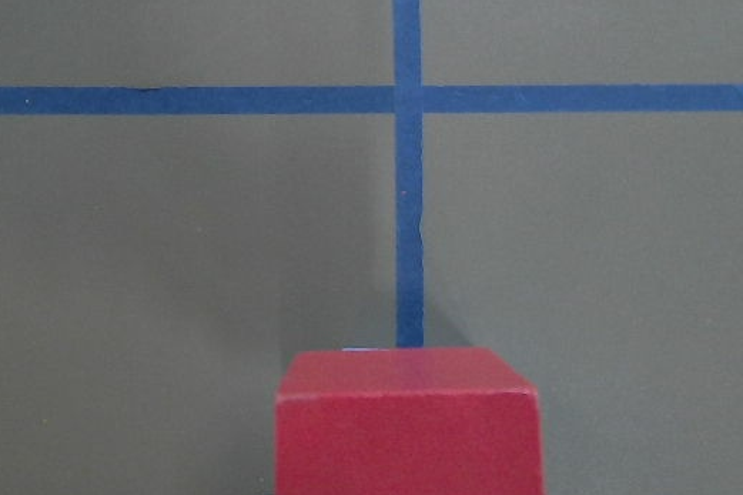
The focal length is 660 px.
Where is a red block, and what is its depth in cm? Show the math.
Pixel: (398, 428)
Endpoints: (277, 429), (539, 429)
Span in pixels = 539 - 277 = 262 px
Actual span ≈ 5.8 cm
Distance = focal length · actual span / span in pixels = 660 · 5.8 / 262 = 14.6 cm
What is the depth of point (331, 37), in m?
0.24
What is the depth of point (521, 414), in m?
0.15
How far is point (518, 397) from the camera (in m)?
0.15
